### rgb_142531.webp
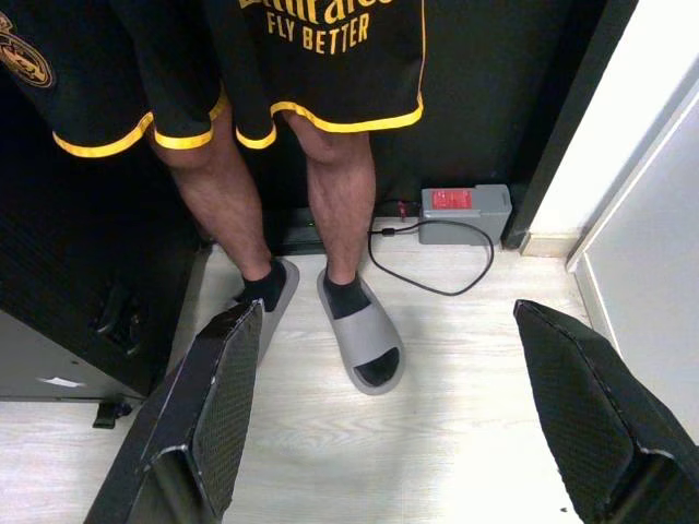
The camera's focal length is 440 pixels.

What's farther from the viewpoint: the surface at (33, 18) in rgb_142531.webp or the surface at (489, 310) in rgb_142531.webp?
The surface at (489, 310) in rgb_142531.webp is further.
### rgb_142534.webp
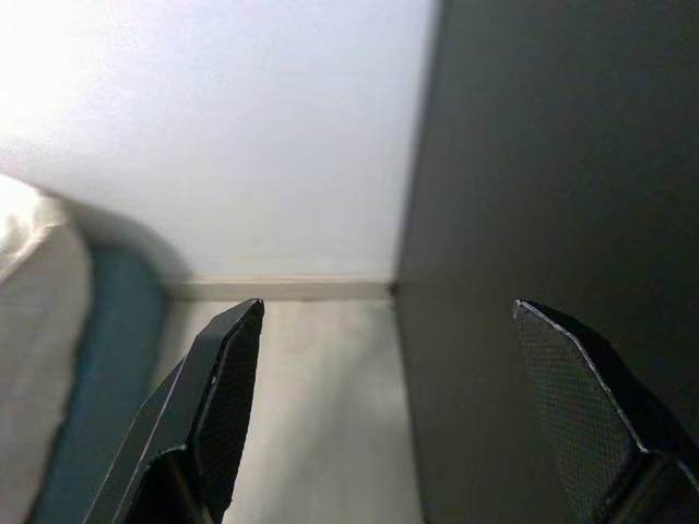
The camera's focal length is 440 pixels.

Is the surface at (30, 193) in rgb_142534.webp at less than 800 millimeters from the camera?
Yep
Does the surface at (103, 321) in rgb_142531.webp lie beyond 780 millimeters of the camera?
Nope
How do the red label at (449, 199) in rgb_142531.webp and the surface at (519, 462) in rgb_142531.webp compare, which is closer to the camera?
The surface at (519, 462) in rgb_142531.webp.
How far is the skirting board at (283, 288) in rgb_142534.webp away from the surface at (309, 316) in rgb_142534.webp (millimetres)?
Just about 76 millimeters.
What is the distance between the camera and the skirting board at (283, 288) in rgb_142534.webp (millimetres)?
About 890 millimeters from the camera.
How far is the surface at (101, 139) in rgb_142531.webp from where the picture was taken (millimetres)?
Roughly 418 millimeters from the viewpoint.
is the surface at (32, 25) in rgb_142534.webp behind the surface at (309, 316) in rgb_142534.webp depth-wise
Nope
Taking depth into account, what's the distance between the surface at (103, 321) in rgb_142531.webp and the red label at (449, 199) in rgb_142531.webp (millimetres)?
Somewhere around 627 millimeters.
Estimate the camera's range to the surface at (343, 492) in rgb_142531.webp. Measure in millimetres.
Estimated at 726 millimeters.
